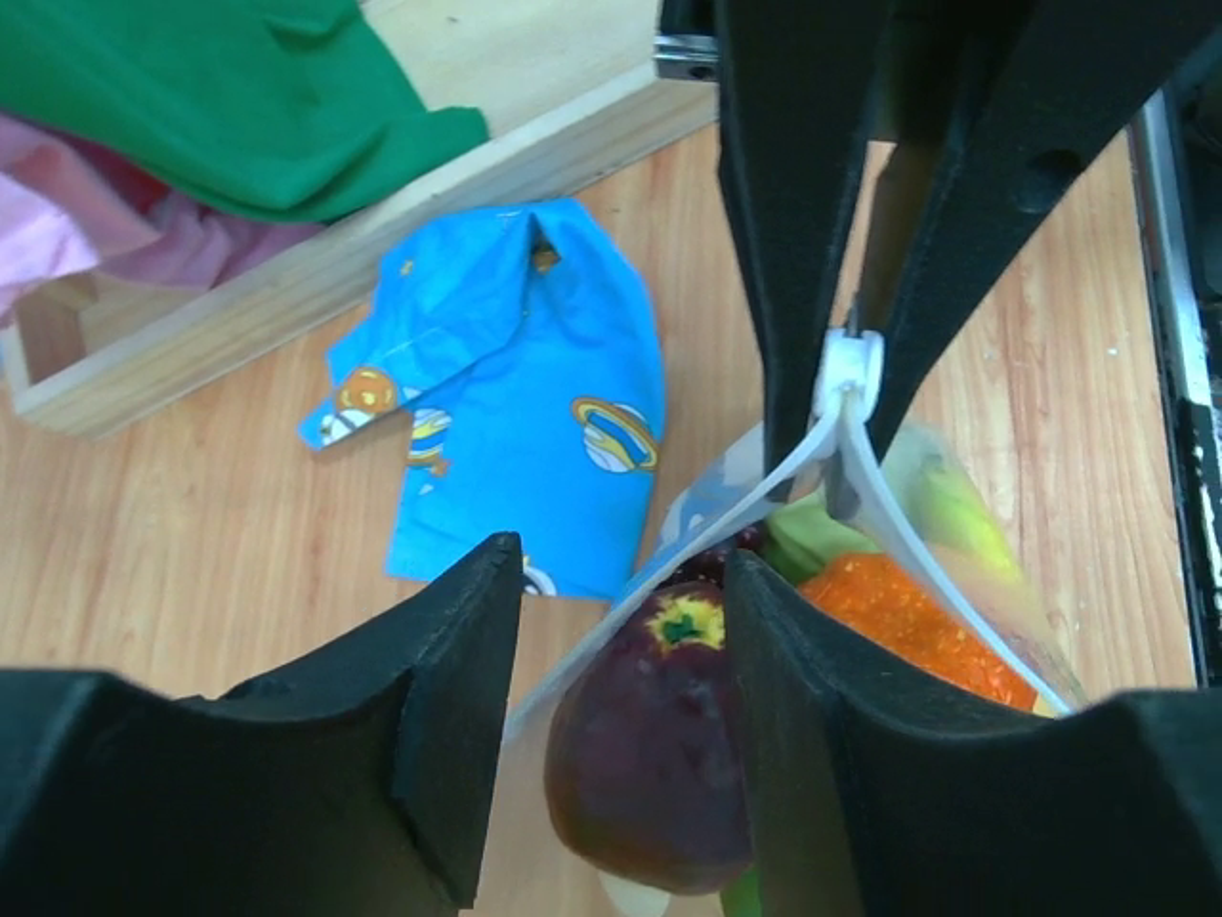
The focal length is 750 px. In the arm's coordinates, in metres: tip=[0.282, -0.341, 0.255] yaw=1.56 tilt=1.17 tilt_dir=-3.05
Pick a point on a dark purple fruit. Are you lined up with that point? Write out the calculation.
Dark purple fruit: at (648, 755)
Where the gripper would land if lowered vertically: (671, 594)
Error right in the image: about -0.004 m
Error up in the image: about -0.041 m
Image right, in the arm's axes = (cos(yaw), sin(yaw)) = (cos(1.56), sin(1.56)) = (0.011, 1.000)
Image up, in the arm's axes = (-sin(yaw), cos(yaw)) = (-1.000, 0.011)
Move = error right * image right + error up * image up = -0.004 * (0.011, 1.000) + (-0.041) * (-1.000, 0.011) = (0.041, -0.004) m
New position = tip + move = (0.282, -0.341) + (0.041, -0.004) = (0.323, -0.345) m
Length of the move = sqrt(0.041^2 + (-0.004)^2) = 0.041 m
Lined up (within 0.02 m)? 0.041 >= 0.02, so no
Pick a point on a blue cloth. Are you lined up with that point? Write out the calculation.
Blue cloth: at (506, 392)
Where the gripper would land if lowered vertically: (671, 594)
Error right in the image: about -0.121 m
Error up in the image: about 0.131 m
Image right, in the arm's axes = (cos(yaw), sin(yaw)) = (cos(1.56), sin(1.56)) = (0.011, 1.000)
Image up, in the arm's axes = (-sin(yaw), cos(yaw)) = (-1.000, 0.011)
Move = error right * image right + error up * image up = -0.121 * (0.011, 1.000) + 0.131 * (-1.000, 0.011) = (-0.132, -0.120) m
New position = tip + move = (0.282, -0.341) + (-0.132, -0.120) = (0.150, -0.461) m
Length of the move = sqrt((-0.132)^2 + (-0.120)^2) = 0.178 m
Lined up (within 0.02 m)? 0.178 >= 0.02, so no
